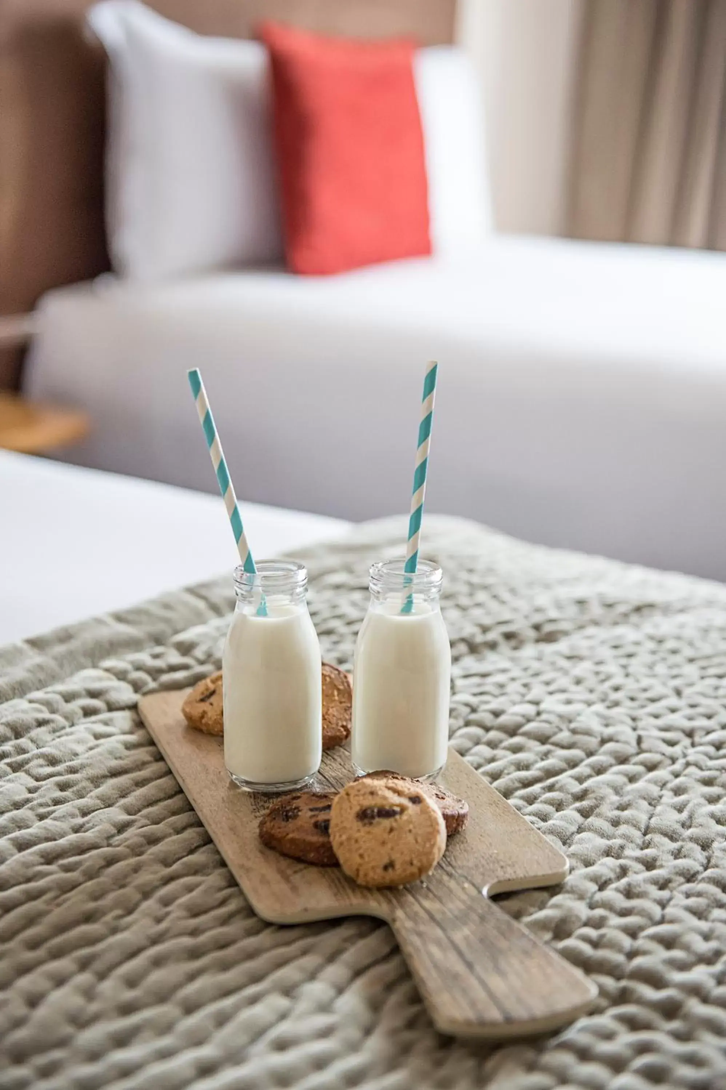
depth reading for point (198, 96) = 265 centimetres.
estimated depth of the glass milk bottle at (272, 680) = 111 centimetres.
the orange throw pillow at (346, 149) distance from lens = 276 centimetres.
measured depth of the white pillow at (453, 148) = 319 centimetres.
